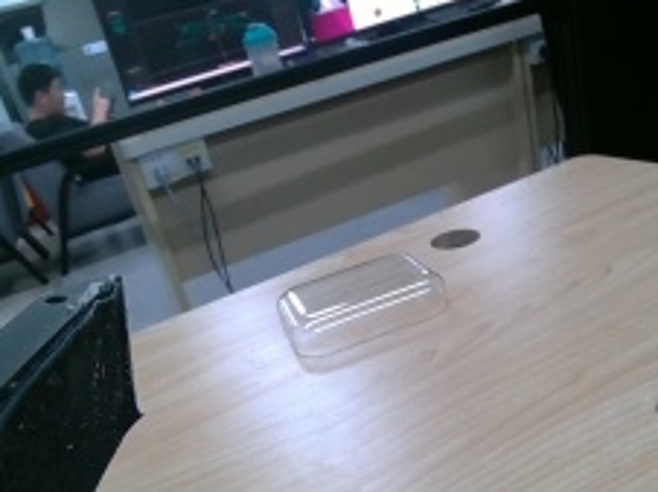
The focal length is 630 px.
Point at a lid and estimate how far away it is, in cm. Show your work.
Pixel: (365, 304)
Edge pixels: (285, 337), (444, 281)
Apparent size = sqrt((444 - 285)^2 + (337 - 281)^2) = 169 px
Real size ≈ 14.6 cm
Depth = focal length * real size / apparent size = 630 * 14.6 / 169 = 54.4 cm
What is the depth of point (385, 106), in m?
1.559
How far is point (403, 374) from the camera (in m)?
0.453
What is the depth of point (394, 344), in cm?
49.3
